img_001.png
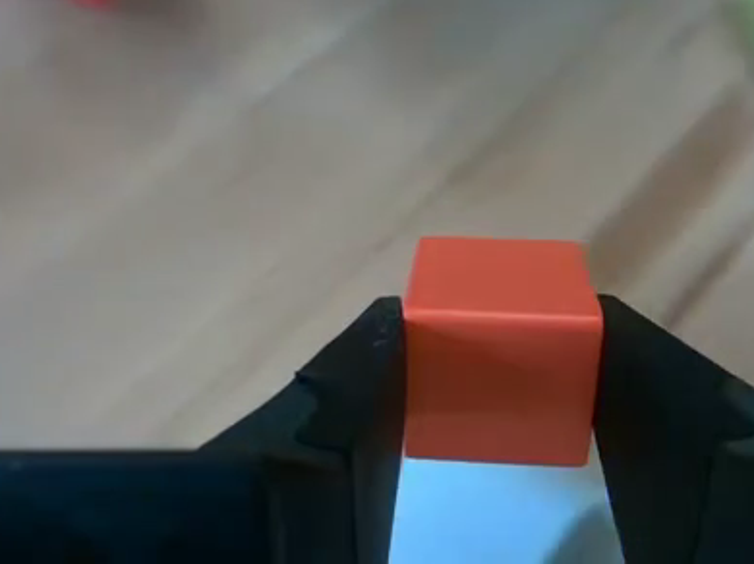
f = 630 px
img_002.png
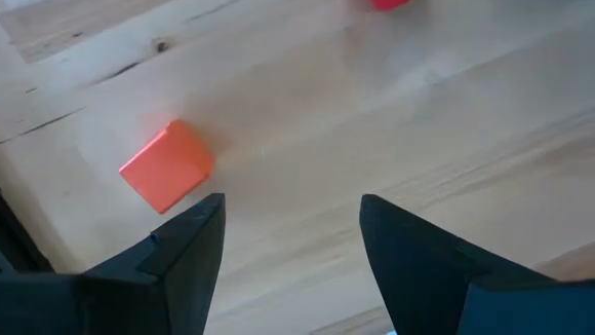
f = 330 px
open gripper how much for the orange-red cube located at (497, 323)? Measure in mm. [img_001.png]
My estimate is 28 mm.
